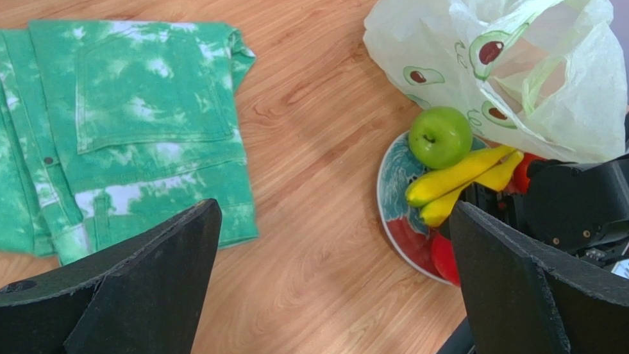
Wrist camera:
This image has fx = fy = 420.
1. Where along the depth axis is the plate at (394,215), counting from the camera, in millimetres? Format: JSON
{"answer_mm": 522}
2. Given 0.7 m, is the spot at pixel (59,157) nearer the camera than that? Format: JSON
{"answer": true}
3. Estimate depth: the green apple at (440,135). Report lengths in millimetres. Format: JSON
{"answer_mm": 492}
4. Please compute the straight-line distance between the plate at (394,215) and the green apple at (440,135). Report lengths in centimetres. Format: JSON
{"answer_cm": 11.4}
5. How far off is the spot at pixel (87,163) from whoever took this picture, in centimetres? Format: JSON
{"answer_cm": 43.5}
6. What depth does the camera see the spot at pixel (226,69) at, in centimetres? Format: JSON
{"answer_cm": 50.9}
